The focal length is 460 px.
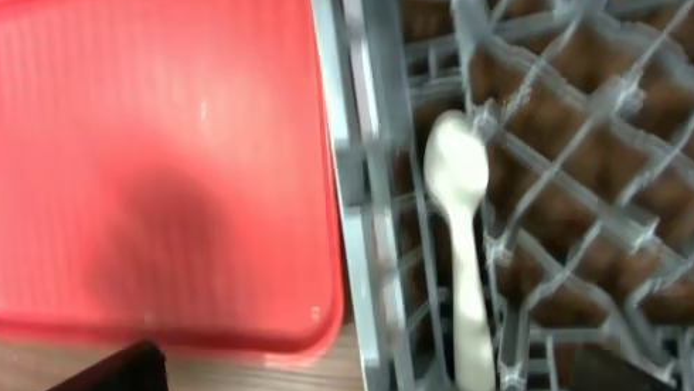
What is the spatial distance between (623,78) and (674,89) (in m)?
0.026

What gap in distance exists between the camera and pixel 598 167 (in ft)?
0.799

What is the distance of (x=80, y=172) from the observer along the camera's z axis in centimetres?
39.2

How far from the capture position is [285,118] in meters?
0.314

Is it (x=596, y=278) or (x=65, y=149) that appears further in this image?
(x=65, y=149)

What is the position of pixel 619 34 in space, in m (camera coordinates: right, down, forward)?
(0.141, -0.083, 0.229)

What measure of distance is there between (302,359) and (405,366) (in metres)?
0.103

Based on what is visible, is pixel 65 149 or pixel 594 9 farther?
pixel 65 149

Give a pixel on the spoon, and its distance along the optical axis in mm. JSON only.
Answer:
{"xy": [463, 254], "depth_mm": 249}

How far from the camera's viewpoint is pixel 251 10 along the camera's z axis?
31.7 centimetres

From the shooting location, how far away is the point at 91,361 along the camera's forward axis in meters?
0.407

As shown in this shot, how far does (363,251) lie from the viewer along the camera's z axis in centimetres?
19.5

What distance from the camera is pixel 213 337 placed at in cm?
34.9

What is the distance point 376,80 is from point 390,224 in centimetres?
7.2

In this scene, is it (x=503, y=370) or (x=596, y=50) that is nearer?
(x=503, y=370)

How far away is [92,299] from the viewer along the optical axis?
15.66 inches

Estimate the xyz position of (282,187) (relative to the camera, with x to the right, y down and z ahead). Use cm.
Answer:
(-4.4, -0.5, 31.9)

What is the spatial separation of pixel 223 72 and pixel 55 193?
0.653 ft

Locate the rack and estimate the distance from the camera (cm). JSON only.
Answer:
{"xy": [598, 155], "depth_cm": 24.3}
